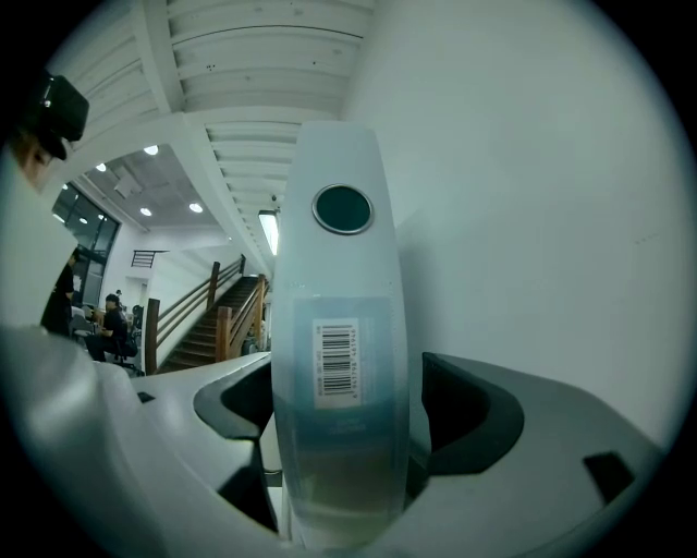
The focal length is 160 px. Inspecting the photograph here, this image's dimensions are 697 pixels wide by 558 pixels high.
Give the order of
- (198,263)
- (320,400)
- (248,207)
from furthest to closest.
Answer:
(198,263) > (248,207) > (320,400)

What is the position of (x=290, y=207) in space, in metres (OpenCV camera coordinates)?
(-0.036, -0.042, 0.092)

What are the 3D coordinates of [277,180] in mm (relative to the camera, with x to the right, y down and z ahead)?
(-802, -1077, 1594)

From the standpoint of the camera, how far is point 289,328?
0.07 m

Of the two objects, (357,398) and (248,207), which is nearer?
(357,398)

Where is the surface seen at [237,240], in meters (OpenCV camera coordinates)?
(-1.797, -0.594, 2.333)

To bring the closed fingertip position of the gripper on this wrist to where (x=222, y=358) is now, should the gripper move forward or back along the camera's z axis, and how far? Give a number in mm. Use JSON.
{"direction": "forward", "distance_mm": 1722}

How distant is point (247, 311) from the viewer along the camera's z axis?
10.218ft

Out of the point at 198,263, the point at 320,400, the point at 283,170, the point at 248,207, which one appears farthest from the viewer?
the point at 198,263

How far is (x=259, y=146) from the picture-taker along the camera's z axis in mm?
1165

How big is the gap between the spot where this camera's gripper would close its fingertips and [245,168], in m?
2.03

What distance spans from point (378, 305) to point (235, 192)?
2.36m

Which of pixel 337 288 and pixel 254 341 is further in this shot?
pixel 254 341

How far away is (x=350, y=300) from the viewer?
0.254ft

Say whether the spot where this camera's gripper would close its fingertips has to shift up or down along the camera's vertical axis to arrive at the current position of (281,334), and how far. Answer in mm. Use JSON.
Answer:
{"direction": "up", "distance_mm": 26}

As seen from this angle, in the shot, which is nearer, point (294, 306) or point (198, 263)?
point (294, 306)

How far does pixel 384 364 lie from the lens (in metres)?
0.07

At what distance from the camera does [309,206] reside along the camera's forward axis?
0.09 meters

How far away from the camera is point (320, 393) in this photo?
0.07m

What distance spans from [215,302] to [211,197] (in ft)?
11.06

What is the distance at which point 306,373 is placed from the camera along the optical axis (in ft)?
0.22

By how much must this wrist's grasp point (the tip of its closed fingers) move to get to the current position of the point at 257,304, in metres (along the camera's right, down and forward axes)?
(-2.312, 0.645, 3.717)

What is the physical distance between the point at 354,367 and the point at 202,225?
4.70m

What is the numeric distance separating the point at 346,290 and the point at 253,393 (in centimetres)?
7.1

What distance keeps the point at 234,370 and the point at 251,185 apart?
2183 mm

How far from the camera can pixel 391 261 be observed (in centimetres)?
8.5

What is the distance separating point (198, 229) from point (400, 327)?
4707 mm
